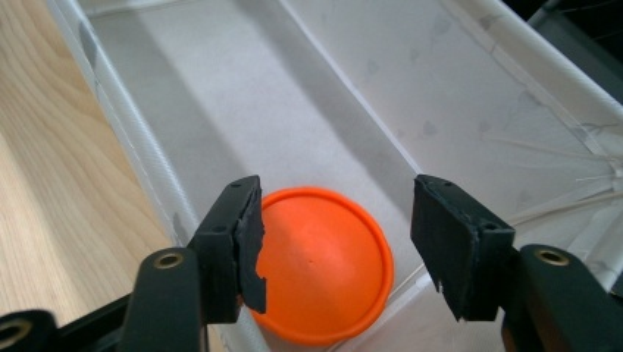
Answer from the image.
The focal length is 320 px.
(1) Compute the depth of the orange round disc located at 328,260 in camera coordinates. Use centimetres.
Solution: 26 cm
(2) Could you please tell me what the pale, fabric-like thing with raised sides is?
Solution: A whitish open bin or tray
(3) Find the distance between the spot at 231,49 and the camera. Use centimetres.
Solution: 40 cm
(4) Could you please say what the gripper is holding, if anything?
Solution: The gripper's jaws are open and don't appear to be holding anything.
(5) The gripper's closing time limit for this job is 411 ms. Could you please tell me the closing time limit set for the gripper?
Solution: 411 ms
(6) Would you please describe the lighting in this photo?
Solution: The scene is lit well enough to see clearly, with soft shadows inside the pale container.
